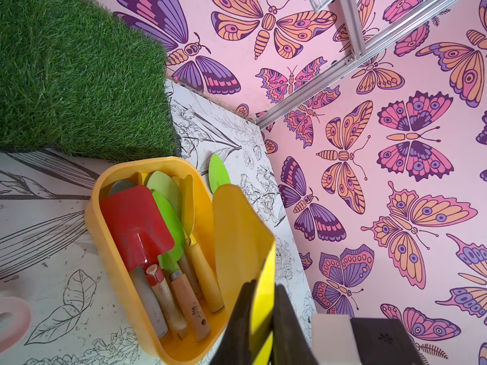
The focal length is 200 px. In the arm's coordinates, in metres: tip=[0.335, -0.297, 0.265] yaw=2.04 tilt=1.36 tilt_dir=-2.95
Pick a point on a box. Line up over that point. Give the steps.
Box: pixel (120, 177)
Where the gripper would land: (69, 342)
Error right in the image ≈ -0.044 m, after correcting for the viewing angle (in raw pixels, the point is right of the landing spot)
Error up in the image ≈ 0.159 m
Image right, in the arm's axes = (cos(yaw), sin(yaw)) = (cos(2.04), sin(2.04)) = (-0.452, 0.892)
Image up, in the arm's axes = (-sin(yaw), cos(yaw)) = (-0.892, -0.452)
Move = error right · image right + error up · image up = -0.044 · (-0.452, 0.892) + 0.159 · (-0.892, -0.452) = (-0.122, -0.111) m
New position = tip + move = (0.335, -0.297) + (-0.122, -0.111) = (0.213, -0.408) m
Length of the move = √((-0.122)² + (-0.111)²) = 0.165 m
Lined up already (within 0.02 m)? 0.165 ≥ 0.02, so no
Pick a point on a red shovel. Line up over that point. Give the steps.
Red shovel: pixel (134, 221)
Where the gripper would land: (69, 342)
Error right in the image ≈ -0.011 m, after correcting for the viewing angle (in raw pixels, the point is right of the landing spot)
Error up in the image ≈ 0.107 m
Image right, in the arm's axes = (cos(yaw), sin(yaw)) = (cos(2.04), sin(2.04)) = (-0.452, 0.892)
Image up, in the arm's axes = (-sin(yaw), cos(yaw)) = (-0.892, -0.452)
Move = error right · image right + error up · image up = -0.011 · (-0.452, 0.892) + 0.107 · (-0.892, -0.452) = (-0.090, -0.058) m
New position = tip + move = (0.335, -0.297) + (-0.090, -0.058) = (0.245, -0.355) m
Length of the move = √((-0.090)² + (-0.058)²) = 0.107 m
Lined up already (within 0.02 m)? 0.107 ≥ 0.02, so no
